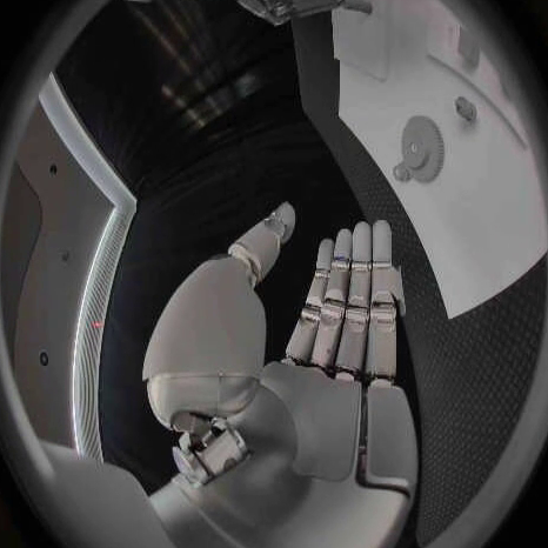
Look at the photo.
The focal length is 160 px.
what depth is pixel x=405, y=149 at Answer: about 114 mm
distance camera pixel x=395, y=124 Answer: about 115 mm
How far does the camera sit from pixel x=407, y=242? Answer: about 160 mm
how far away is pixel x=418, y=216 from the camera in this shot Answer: about 130 mm
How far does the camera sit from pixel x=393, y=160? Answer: about 141 mm
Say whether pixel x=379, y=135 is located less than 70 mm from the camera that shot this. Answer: no
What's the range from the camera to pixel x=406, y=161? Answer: about 116 mm
